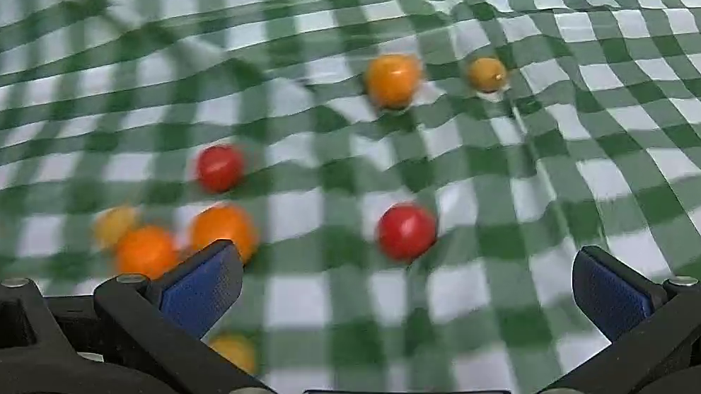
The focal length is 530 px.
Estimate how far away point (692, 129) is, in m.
0.358
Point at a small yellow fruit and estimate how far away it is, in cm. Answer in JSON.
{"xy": [241, 350], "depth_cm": 22.2}
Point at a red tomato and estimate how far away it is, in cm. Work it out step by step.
Position in the image: (406, 229)
Opposite edges: (384, 252), (426, 211)
Apparent size = sqrt((426 - 384)^2 + (252 - 211)^2) = 59 px
Real size ≈ 3.2 cm
Distance = focal length * real size / apparent size = 530 * 3.2 / 59 = 28.7 cm
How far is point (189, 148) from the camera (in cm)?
35.0
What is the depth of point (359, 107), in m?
0.377
